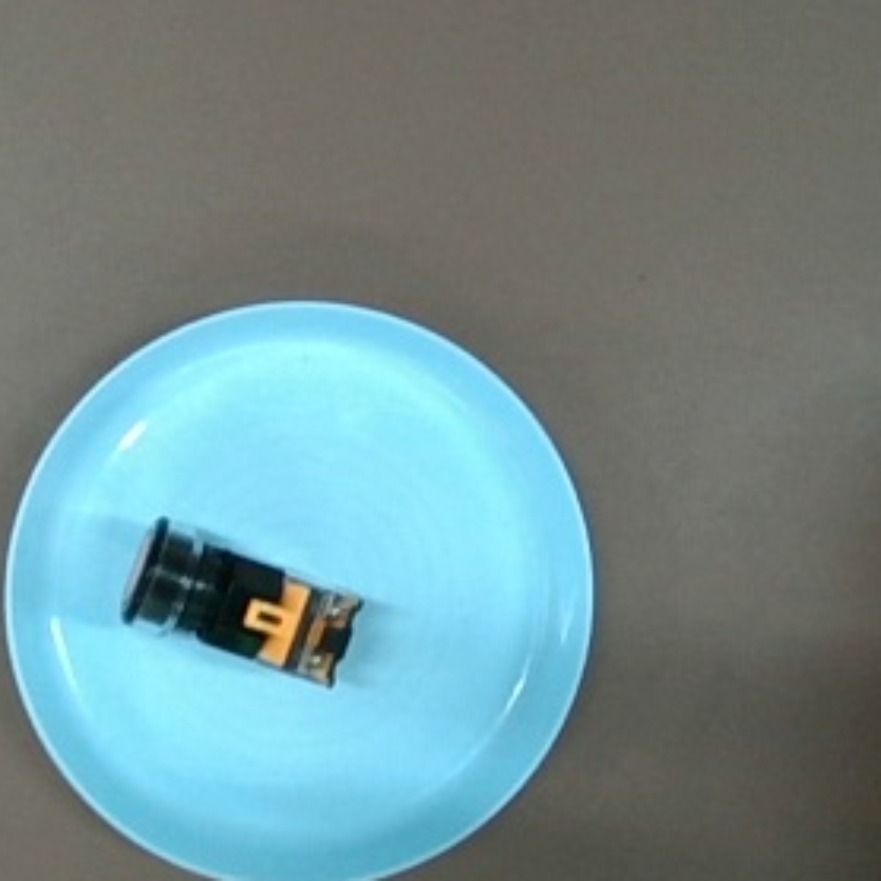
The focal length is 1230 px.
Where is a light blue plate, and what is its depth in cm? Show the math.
Pixel: (331, 442)
Edges: (7, 597), (591, 597)
Size in the image = 591 − 7 = 584 px
Actual size ≈ 18.5 cm
Distance from the camera = focal length × actual size ÷ size in the image = 1230 × 18.5 ÷ 584 = 39.0 cm
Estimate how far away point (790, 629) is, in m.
0.42
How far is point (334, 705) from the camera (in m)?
0.40
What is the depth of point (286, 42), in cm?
40.2
